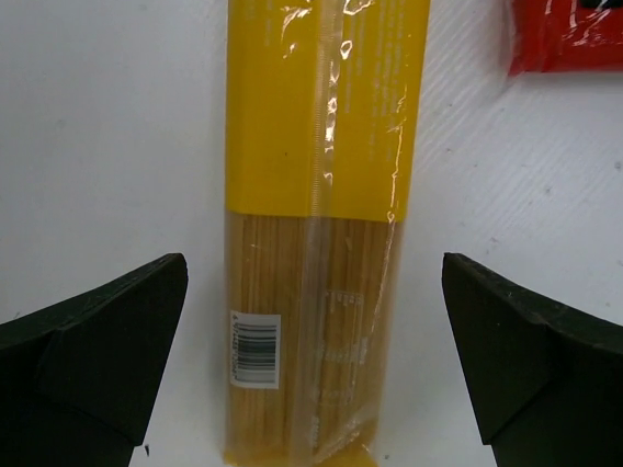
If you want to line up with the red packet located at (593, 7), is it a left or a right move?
Looks like right.
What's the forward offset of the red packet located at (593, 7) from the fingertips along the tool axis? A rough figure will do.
About 8 cm along the axis.
